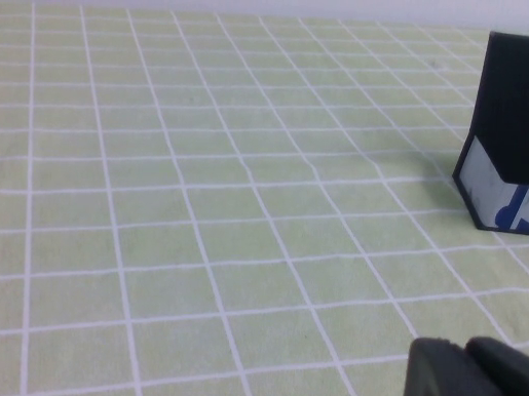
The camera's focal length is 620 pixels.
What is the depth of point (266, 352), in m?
0.31
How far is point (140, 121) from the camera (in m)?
0.49
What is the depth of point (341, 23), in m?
0.75
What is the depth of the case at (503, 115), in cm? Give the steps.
Actual size ~ 13.1 cm
Edges: (503, 33), (503, 231)
Apparent size = 231 - 33 = 198 px
Depth = focal length * actual size / apparent size = 620 * 13.1 / 198 = 41.0 cm
